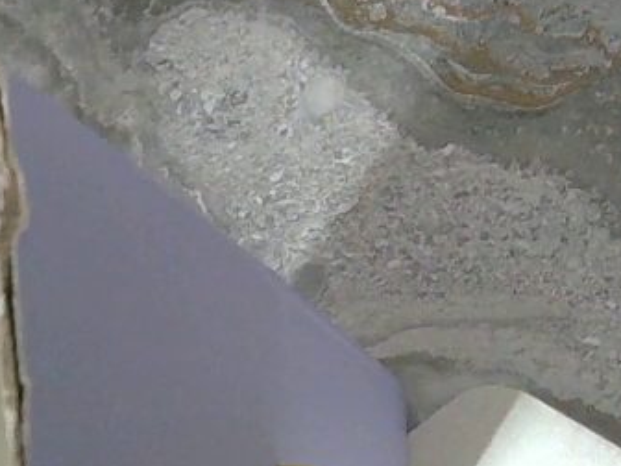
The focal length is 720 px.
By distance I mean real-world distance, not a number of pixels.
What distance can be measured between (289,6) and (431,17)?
0.044m

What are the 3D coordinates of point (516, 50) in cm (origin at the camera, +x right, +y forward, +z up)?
(5.3, 19.2, 4.7)

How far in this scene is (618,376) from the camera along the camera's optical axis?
161 mm

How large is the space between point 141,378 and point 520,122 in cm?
14.2

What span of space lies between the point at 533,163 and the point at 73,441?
5.82 inches

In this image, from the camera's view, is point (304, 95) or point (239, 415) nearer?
point (239, 415)

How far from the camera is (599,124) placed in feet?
0.590

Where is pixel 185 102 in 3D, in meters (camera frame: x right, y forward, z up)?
(-0.038, 0.219, 0.040)

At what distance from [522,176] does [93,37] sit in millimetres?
147

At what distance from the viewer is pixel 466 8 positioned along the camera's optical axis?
0.201 m

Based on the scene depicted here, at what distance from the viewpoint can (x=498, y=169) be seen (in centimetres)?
18.4

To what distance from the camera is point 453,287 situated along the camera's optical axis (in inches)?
7.00

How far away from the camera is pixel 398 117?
19.6cm

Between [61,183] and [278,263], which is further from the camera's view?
[278,263]

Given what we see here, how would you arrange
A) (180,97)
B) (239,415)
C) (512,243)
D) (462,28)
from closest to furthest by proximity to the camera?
(239,415) < (512,243) < (462,28) < (180,97)

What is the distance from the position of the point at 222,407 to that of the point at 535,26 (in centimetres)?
15.0

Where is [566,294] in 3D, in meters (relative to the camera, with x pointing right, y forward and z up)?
(0.058, 0.170, -0.014)

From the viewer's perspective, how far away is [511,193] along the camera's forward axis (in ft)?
0.594

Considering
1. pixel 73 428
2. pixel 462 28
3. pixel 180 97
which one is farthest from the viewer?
pixel 180 97

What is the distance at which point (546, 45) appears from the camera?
19.0 cm

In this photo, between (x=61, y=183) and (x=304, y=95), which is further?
(x=304, y=95)

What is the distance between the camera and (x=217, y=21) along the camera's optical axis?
225 millimetres
